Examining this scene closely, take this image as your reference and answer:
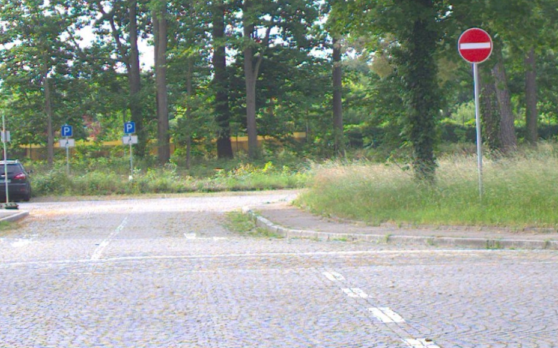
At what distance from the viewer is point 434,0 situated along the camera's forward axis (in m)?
39.8

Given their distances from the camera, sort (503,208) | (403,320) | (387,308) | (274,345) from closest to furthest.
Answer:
(274,345) < (403,320) < (387,308) < (503,208)

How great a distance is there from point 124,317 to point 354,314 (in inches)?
80.7

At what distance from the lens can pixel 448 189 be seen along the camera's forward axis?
37620mm

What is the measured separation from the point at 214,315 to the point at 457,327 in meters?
2.63

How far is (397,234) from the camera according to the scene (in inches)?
1344

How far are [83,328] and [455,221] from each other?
18.6 m

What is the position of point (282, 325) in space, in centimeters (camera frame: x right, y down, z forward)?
(2, 125, 1713)

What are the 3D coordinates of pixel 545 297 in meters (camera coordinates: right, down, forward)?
(2.52, 1.16, 19.55)

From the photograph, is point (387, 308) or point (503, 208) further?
point (503, 208)

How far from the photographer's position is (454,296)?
20051 millimetres

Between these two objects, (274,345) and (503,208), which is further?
(503,208)

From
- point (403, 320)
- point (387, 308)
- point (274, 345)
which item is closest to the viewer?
point (274, 345)

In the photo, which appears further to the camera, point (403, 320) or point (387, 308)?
point (387, 308)

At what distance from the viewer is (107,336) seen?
1655 cm

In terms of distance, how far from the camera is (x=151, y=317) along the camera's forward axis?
1824cm

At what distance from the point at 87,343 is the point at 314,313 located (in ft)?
9.81

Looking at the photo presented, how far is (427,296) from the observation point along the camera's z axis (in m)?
20.1

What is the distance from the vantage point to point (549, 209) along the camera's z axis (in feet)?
109

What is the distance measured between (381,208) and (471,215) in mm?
4413

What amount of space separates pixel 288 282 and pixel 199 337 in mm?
6614

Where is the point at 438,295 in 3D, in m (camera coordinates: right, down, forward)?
(1.56, 1.19, 20.27)

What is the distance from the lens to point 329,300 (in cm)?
1983
